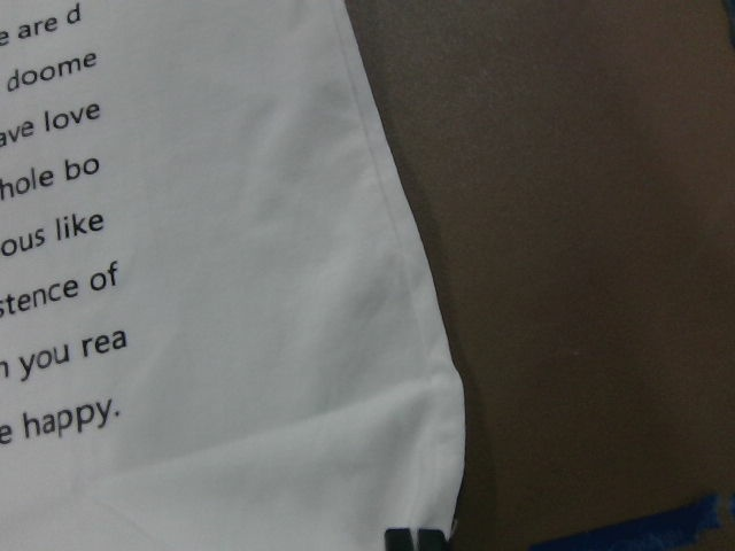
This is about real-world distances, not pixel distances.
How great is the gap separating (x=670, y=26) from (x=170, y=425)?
21.7 cm

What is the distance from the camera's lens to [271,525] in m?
0.166

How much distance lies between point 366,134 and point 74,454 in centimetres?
14.8

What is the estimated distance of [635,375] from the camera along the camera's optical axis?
16.2cm

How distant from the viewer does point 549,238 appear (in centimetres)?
17.3

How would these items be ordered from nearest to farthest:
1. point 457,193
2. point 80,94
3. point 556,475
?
point 556,475 → point 457,193 → point 80,94

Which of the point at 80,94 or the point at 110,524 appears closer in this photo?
the point at 110,524

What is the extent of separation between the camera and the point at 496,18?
0.626ft

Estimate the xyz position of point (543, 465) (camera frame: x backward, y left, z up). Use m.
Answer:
(-0.160, -0.053, -0.058)

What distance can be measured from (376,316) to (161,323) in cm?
7.5

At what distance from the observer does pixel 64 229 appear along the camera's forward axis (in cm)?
19.5

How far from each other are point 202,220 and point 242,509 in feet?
0.320

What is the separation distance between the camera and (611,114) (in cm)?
17.9

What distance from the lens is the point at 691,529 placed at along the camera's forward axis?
0.152m

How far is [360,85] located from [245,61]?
1.78 inches

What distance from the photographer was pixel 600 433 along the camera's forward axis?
160 millimetres

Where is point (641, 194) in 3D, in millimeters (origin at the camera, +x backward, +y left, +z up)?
(-172, -88, 26)

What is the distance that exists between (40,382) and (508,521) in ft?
0.534

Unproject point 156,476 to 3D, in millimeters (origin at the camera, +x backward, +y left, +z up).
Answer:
(-173, 69, -66)

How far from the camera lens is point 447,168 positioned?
0.182 m

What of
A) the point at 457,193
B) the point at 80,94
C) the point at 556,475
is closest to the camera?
the point at 556,475

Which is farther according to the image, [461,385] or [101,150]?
[101,150]

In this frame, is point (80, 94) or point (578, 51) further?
point (80, 94)
